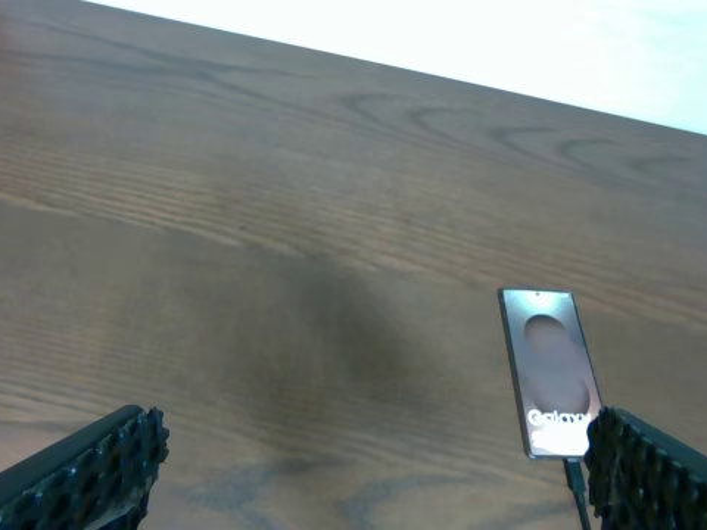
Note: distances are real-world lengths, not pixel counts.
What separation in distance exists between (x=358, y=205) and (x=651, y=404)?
1.134 feet

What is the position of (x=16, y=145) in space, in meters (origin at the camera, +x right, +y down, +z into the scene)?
(-0.348, -0.124, 0.508)

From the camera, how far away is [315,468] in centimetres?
36.5

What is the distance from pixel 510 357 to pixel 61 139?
0.513 m

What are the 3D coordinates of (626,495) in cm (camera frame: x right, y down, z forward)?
(5.1, 4.3, 8.6)

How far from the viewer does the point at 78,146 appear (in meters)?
0.517

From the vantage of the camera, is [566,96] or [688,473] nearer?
[688,473]

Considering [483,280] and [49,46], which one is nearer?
[483,280]

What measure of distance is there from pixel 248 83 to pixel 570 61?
42.7 cm

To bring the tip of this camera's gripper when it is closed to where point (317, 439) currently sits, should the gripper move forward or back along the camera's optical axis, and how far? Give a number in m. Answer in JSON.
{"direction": "forward", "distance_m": 0.282}

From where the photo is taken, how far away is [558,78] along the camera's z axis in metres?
0.649

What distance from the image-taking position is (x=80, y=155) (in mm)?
511

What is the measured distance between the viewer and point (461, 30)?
2.022 feet

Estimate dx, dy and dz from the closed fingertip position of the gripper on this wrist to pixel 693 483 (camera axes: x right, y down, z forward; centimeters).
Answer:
(4.7, -0.1, -2.7)

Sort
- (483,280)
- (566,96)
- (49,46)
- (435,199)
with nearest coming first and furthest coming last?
(483,280)
(435,199)
(49,46)
(566,96)

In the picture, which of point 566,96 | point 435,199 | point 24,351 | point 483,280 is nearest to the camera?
point 24,351

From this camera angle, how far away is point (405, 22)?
62.1 cm

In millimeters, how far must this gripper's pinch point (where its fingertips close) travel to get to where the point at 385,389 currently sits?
321

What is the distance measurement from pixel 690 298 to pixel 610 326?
11.7cm

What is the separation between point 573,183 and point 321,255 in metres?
0.337

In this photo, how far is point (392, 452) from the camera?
37.9 cm

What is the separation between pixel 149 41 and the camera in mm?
634

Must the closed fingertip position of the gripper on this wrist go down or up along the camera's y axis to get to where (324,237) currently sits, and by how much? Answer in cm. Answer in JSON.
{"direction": "up", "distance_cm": 6.1}

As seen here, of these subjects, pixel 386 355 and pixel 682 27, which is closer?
pixel 386 355

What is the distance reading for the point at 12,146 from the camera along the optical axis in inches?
19.90

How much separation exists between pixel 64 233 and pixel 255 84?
292mm

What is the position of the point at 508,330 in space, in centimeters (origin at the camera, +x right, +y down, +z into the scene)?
(14.8, 6.2, 45.0)
